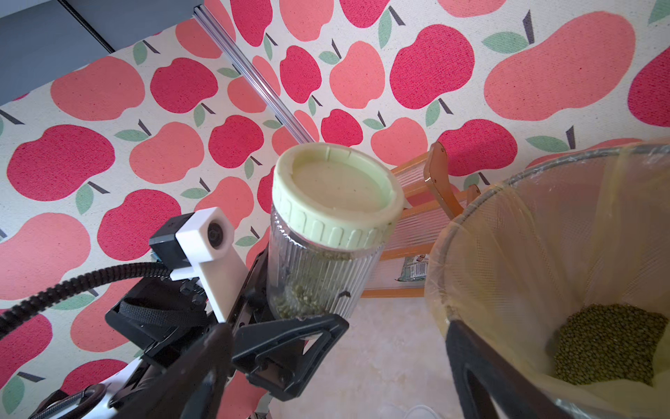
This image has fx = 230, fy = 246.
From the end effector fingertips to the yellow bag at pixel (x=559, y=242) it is 35.8 cm.
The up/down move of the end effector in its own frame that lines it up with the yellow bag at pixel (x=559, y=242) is 9.2 cm down.
